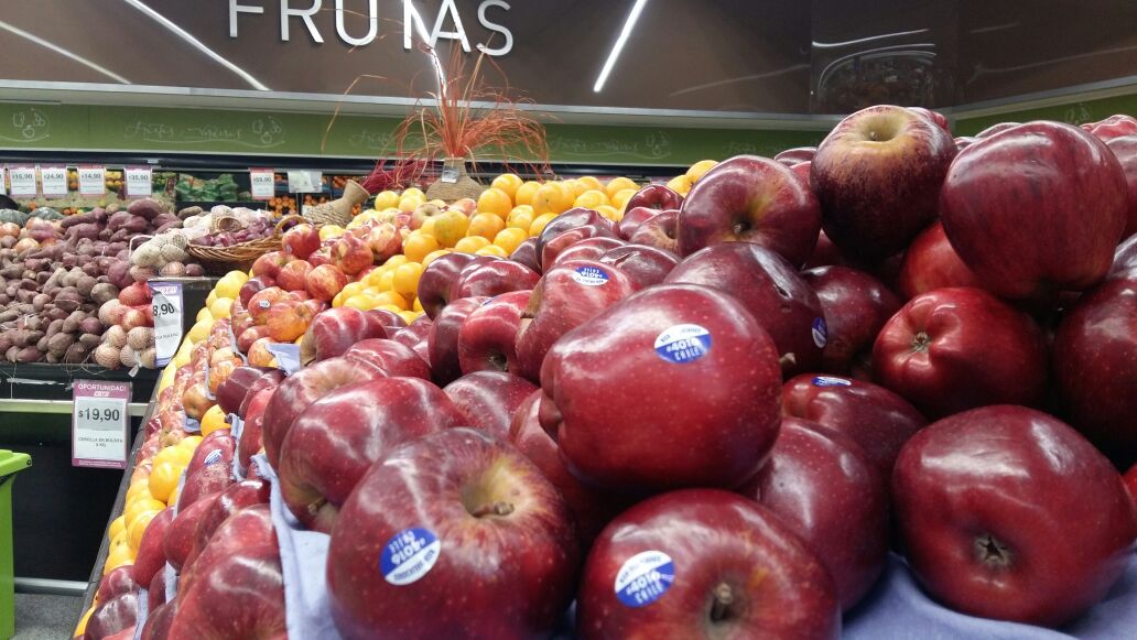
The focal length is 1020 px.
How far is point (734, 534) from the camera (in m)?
0.965
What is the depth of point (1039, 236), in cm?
108.2
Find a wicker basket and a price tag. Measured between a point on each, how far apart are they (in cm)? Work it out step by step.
Wicker basket: at (237, 251), depth ≈ 279.1 cm
Price tag: at (100, 424), depth ≈ 259.7 cm
Gap across the image ≈ 53.7 cm
Depth gap = 279.1 − 259.7 = 19.4 cm
Straight-line distance = √(gap across the image² + depth gap²) = √(53.7² + 19.4²) = 57.1 cm
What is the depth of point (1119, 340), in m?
1.070
